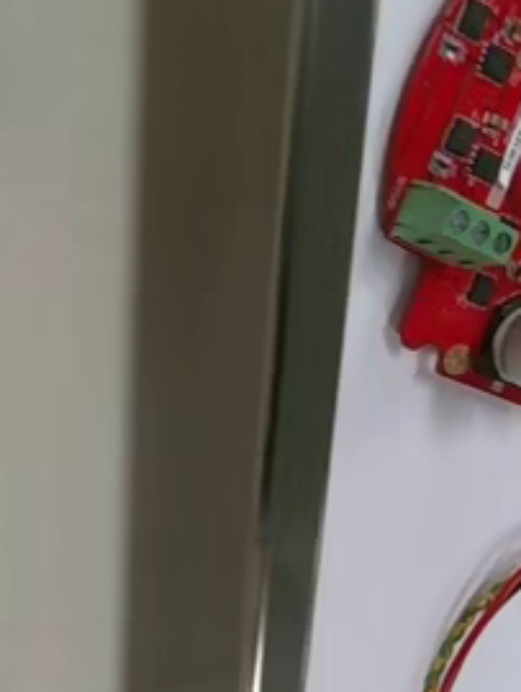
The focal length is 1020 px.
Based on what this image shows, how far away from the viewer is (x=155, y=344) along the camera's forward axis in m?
0.17

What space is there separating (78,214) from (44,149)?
11 mm

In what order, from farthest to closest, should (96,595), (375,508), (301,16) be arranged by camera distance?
(375,508) > (96,595) > (301,16)

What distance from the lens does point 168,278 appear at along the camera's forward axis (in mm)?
165

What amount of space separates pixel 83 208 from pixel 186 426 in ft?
0.14

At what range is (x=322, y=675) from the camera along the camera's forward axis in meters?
0.21

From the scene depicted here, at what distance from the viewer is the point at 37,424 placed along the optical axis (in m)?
0.16

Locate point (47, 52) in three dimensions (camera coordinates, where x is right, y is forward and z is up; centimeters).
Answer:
(-3.0, 14.4, 4.1)

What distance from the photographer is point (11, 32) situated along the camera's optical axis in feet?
0.46

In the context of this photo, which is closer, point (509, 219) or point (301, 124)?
point (301, 124)

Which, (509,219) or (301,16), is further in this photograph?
(509,219)

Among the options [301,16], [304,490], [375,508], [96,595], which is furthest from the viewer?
[375,508]

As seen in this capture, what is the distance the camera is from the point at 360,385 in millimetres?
194

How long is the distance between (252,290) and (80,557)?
2.13 inches

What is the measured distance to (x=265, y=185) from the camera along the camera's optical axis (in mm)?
171

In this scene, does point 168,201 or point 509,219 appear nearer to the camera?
point 168,201

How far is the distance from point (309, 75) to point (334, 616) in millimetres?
119

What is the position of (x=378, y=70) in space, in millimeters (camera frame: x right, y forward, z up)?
(19, 176, 45)

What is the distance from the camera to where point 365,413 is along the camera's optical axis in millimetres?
198

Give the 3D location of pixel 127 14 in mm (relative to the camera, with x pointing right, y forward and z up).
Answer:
(-19, 149, 47)

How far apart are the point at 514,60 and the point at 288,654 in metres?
0.11

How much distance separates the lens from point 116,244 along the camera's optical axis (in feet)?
0.52

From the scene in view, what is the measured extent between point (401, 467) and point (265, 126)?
0.08 m
